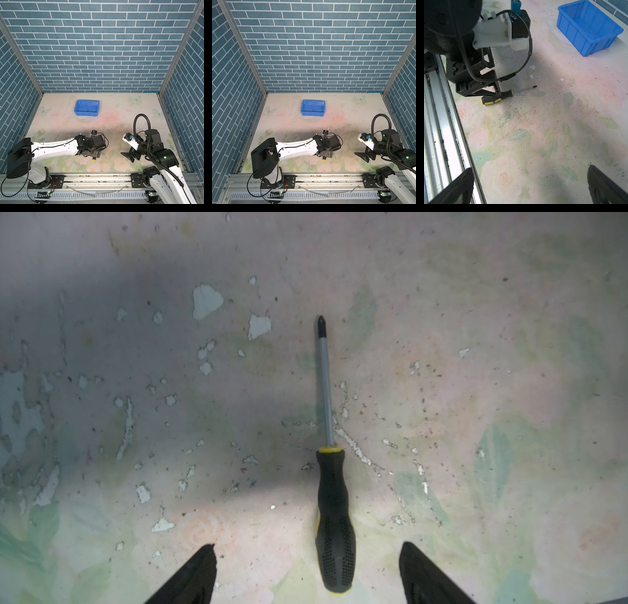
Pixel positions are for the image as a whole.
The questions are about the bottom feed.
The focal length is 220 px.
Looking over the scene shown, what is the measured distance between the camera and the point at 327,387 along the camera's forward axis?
0.133 meters

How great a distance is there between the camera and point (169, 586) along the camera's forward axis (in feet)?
0.225

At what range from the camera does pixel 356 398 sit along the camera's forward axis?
0.135m

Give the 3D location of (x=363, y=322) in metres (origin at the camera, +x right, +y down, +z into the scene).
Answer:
(0.032, -0.052, 0.130)

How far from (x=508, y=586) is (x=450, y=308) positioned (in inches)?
7.09

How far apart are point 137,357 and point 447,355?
0.187m

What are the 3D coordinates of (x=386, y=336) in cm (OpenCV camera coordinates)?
(4.7, -4.4, 13.1)

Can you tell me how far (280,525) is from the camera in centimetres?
14.7

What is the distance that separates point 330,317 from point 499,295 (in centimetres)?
9.9

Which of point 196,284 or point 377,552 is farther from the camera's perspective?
point 377,552

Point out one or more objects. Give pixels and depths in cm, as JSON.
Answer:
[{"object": "screwdriver", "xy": [334, 517], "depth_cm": 12.7}]

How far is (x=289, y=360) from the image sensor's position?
133 mm

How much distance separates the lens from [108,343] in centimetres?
13.1

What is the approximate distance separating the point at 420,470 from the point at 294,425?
0.085m

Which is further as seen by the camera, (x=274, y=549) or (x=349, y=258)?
(x=274, y=549)

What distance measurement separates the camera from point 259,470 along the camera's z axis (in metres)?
0.142

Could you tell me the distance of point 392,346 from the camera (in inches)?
5.17
